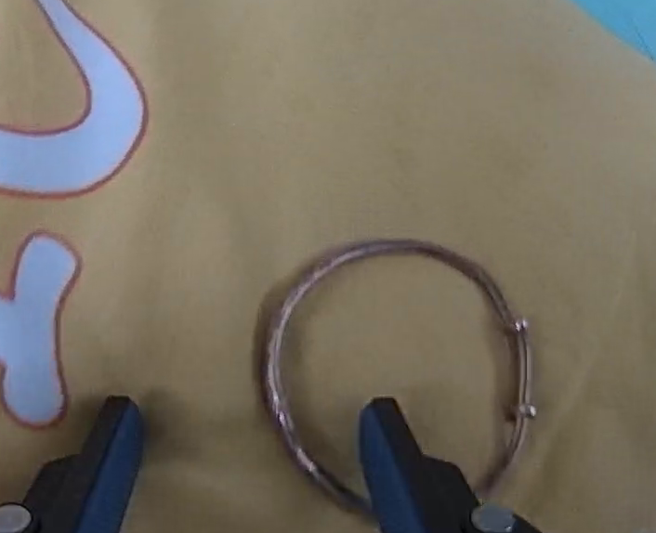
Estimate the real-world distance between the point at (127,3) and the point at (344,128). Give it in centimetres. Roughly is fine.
7 cm.
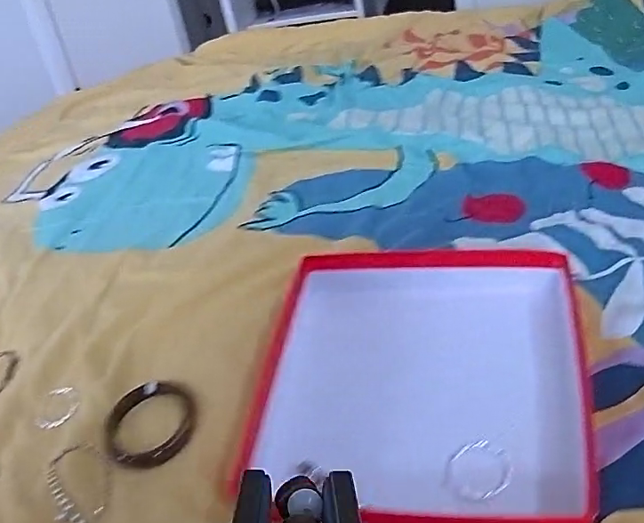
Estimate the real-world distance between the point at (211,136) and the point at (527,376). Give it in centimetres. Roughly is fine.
59 cm.
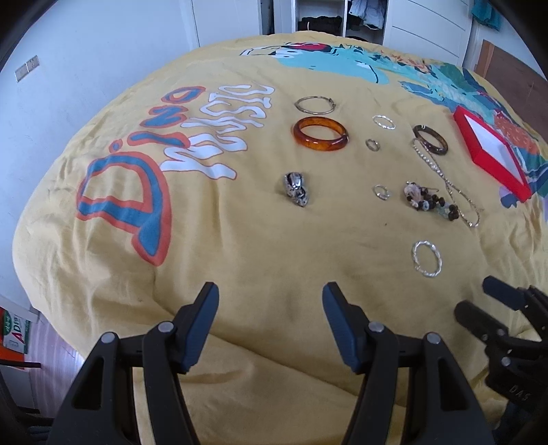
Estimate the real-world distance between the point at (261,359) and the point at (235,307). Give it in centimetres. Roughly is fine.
4 cm.
